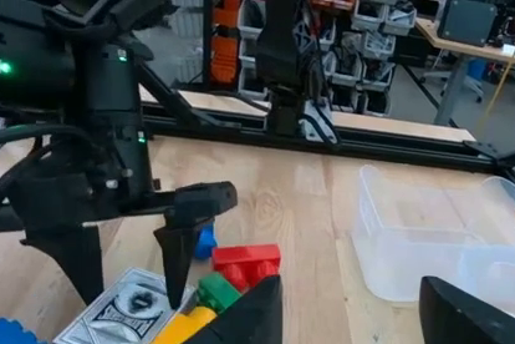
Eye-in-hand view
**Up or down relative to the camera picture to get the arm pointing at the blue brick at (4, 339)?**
down

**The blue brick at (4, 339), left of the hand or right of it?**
left

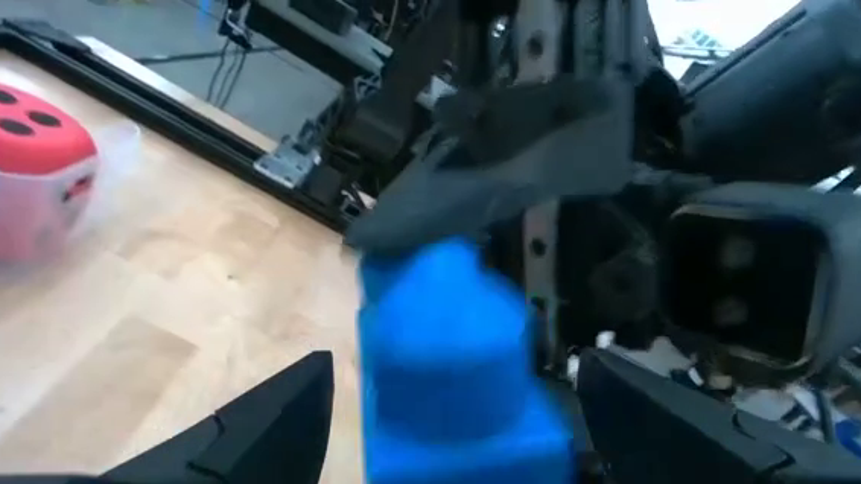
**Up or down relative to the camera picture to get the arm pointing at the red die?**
up

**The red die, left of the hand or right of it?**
left

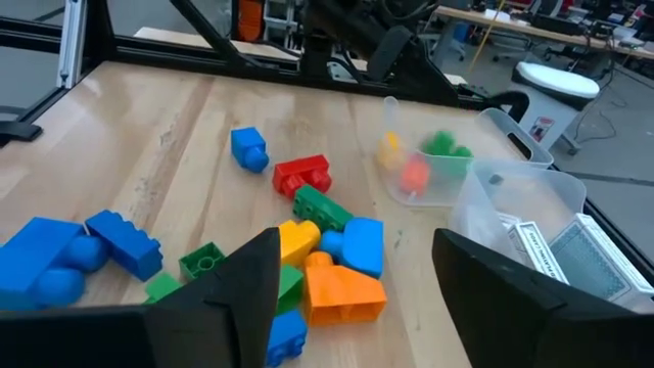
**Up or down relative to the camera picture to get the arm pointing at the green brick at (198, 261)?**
down

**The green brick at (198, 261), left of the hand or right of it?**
left

